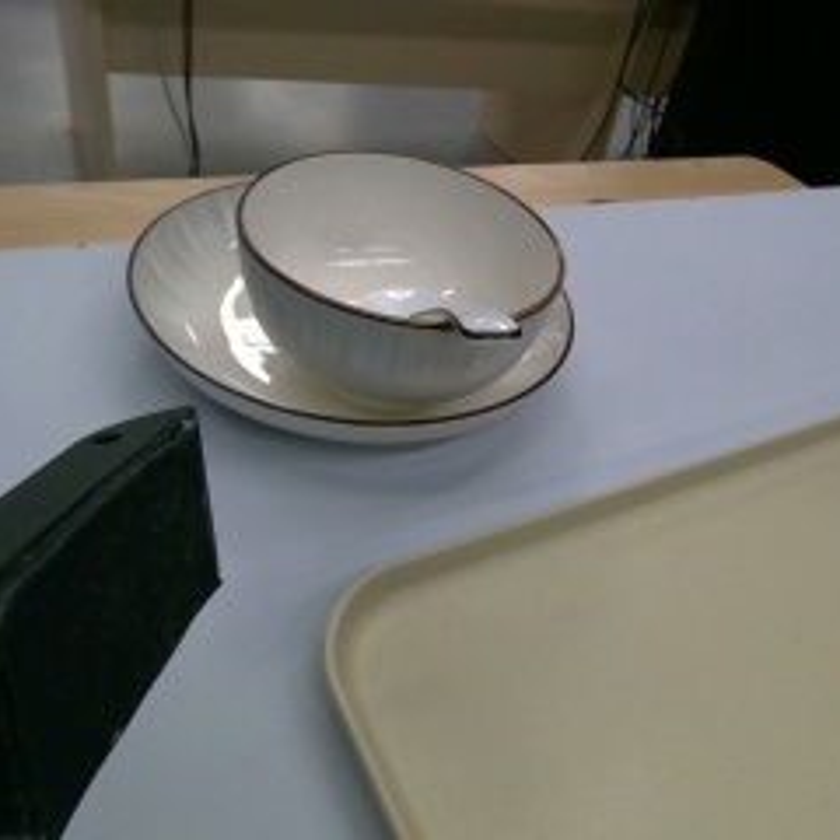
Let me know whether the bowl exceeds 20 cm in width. nope
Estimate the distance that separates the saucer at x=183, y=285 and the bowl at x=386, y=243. 8.5 cm
